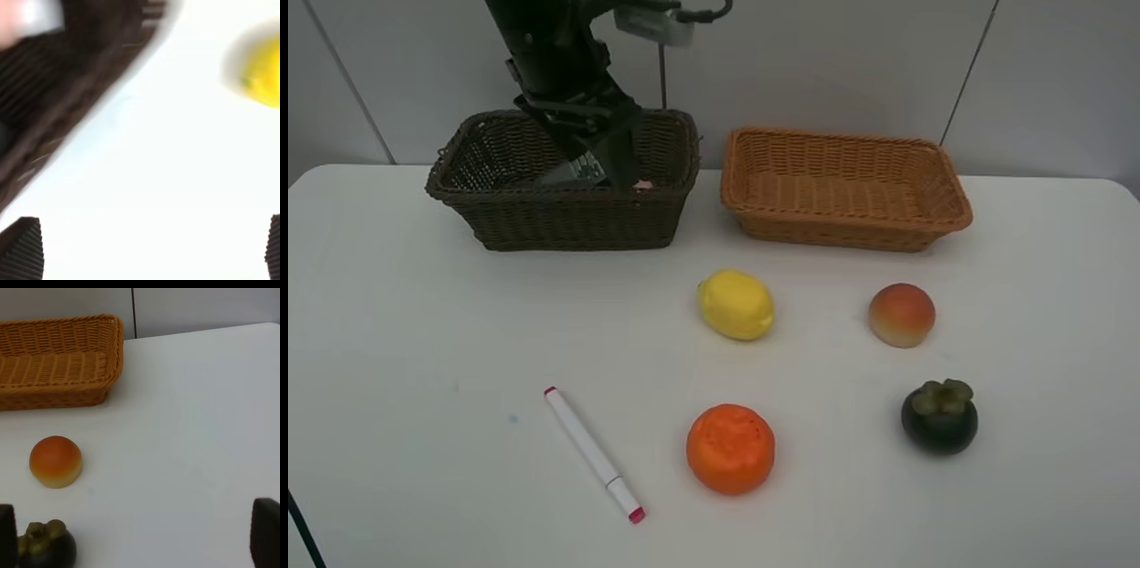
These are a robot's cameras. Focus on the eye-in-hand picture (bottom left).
Where along the depth axis is the spot at column 28, row 482, counting from the camera? 46.0 cm
What's the camera depth reading for the dark round mangosteen located at column 47, row 544? 33.9 cm
Depth reading at the spot at column 275, row 391? 55.6 cm
Along the viewing direction, how far away is the spot at column 9, row 415? 55.3 cm
